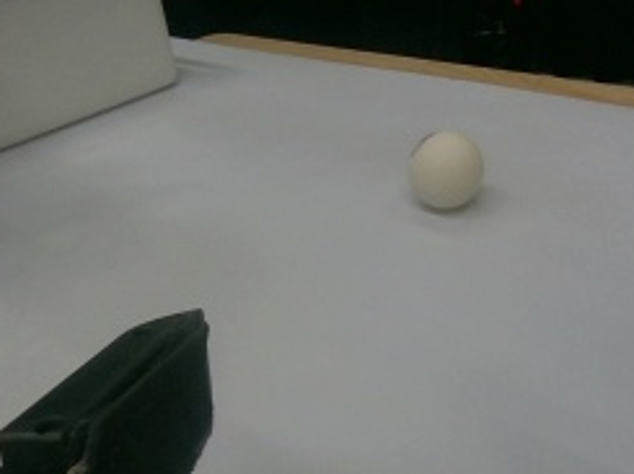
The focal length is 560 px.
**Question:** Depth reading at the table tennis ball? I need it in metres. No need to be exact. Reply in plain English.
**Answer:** Relative to the camera, the table tennis ball sits at a depth of 0.28 m.

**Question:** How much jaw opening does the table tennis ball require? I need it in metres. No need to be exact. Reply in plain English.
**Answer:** Measured across, the table tennis ball comes to 0.04 m.

